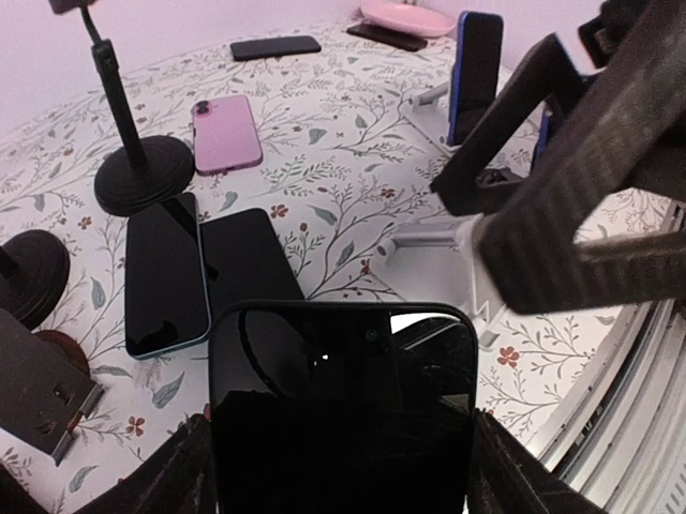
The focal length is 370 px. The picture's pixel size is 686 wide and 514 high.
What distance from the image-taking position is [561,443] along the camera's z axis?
0.21 m

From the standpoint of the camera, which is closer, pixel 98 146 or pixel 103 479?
pixel 103 479

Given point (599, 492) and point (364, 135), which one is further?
point (364, 135)

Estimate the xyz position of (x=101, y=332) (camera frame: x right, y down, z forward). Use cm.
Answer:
(-18.5, 6.3, 23.8)

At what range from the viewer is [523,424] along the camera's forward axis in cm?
21.8

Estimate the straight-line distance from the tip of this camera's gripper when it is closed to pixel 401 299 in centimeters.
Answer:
18.8

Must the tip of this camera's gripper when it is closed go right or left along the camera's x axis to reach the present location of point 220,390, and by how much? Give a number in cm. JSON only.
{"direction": "left", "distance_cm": 3.2}

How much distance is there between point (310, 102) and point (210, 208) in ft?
0.68

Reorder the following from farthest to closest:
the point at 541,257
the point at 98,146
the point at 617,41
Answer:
the point at 98,146 → the point at 617,41 → the point at 541,257

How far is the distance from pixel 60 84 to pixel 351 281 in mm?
555

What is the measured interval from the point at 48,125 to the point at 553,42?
0.60m

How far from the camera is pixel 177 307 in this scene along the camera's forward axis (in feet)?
0.80

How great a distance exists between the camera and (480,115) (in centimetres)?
36.5

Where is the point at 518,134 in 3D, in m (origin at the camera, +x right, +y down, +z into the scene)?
(0.242, -0.159, 0.437)

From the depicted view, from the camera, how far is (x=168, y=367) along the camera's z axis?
0.23 meters

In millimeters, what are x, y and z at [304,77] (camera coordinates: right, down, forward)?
(-49, -248, 480)

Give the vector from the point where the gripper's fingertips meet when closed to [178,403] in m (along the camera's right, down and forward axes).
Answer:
(-0.108, 0.050, 0.121)

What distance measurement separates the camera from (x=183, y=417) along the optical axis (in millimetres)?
209

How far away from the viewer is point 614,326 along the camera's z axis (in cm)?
26.8

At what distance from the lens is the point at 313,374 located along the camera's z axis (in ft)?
0.28

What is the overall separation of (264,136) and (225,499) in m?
0.37

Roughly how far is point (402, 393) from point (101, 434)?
22.7cm

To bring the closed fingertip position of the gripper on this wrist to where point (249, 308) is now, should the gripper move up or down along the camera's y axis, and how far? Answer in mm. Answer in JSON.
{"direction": "up", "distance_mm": 37}

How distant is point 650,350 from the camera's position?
0.25m

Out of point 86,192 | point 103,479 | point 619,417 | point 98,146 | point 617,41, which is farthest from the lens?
point 98,146

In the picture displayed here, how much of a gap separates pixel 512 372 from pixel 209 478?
0.23 m

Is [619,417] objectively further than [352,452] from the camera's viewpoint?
Yes
